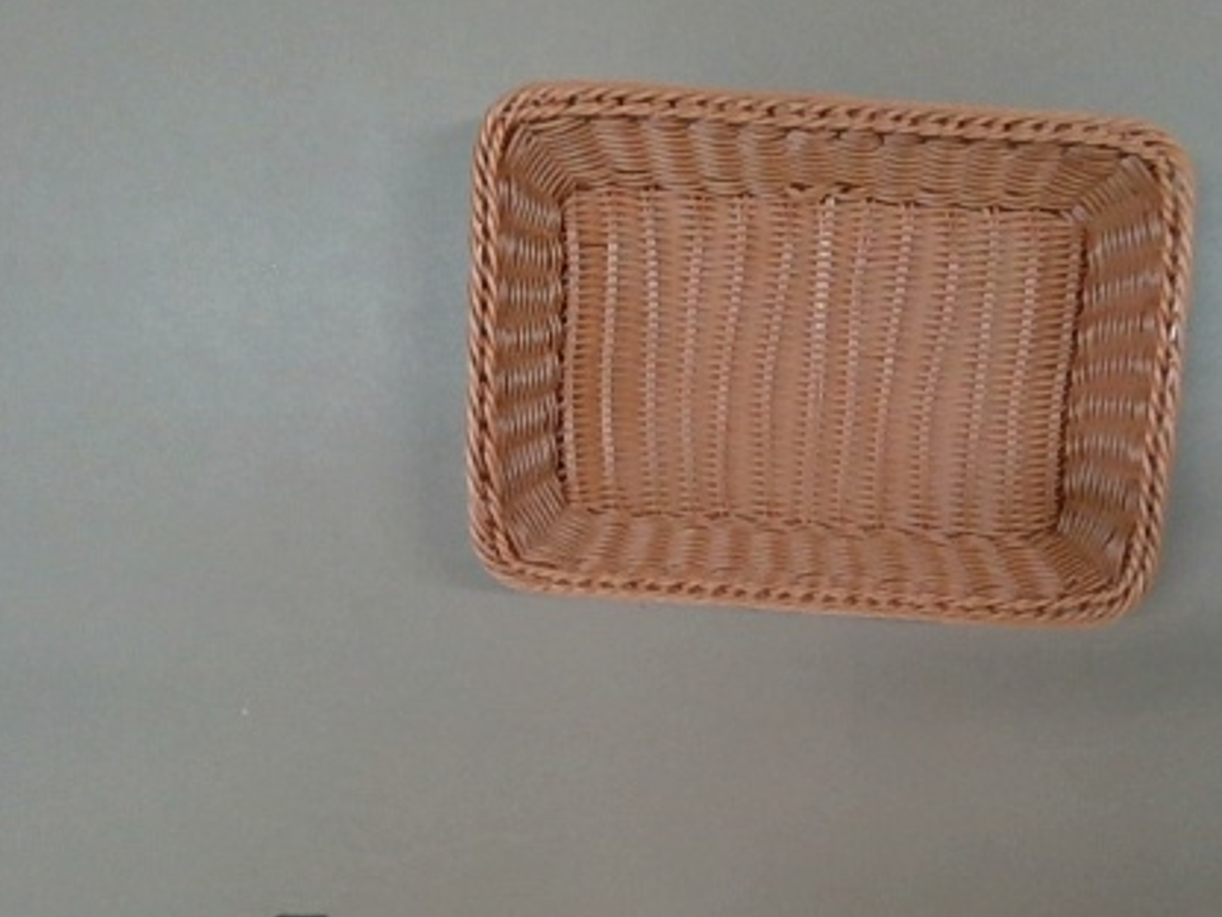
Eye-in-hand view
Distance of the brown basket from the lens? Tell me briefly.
It's 611 millimetres away.
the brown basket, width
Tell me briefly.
It measures about 343 millimetres.
